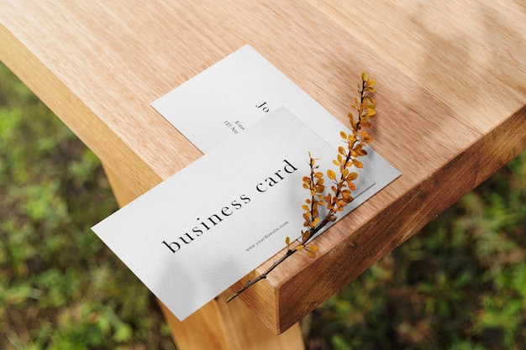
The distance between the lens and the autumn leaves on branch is 0.388m.
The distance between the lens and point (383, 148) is 0.407m.
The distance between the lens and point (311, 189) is 0.380m.
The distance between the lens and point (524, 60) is 0.440m.
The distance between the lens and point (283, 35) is 0.448m.
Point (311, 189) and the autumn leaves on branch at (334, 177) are 0.012m apart.
